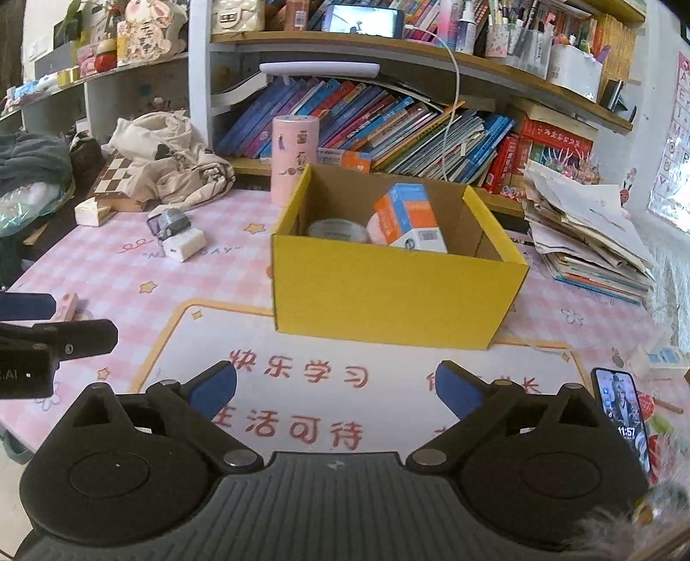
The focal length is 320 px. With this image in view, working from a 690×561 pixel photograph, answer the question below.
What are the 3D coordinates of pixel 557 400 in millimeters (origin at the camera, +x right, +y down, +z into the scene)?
(61, 31, 68)

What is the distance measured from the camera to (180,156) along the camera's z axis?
54.8cm

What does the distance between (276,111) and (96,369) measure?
60.1 centimetres

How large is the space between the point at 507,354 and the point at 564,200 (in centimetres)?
32.5

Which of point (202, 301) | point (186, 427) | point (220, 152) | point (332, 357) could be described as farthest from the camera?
point (220, 152)

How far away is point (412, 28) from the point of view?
1.488 feet

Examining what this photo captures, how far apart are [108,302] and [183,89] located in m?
0.772

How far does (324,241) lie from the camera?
0.268 m

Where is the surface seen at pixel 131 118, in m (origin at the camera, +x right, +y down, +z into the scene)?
(-0.591, -0.495, 0.714)

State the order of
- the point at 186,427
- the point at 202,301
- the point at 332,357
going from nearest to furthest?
the point at 186,427 < the point at 332,357 < the point at 202,301

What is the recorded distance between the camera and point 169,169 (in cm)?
53.6

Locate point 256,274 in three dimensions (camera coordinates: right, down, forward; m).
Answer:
(-0.101, -0.017, 0.419)

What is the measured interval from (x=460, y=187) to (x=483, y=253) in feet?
0.404

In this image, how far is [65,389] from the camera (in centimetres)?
24.1

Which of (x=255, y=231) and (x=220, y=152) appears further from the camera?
(x=220, y=152)

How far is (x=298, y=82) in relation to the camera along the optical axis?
57.9 cm

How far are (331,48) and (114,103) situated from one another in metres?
0.675

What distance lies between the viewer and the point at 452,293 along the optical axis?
29.1 cm

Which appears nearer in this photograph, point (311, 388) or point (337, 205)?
point (311, 388)

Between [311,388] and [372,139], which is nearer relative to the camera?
[311,388]

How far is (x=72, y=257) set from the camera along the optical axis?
418mm

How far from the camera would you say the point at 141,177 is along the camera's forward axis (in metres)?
0.487

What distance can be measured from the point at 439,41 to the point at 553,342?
0.565m
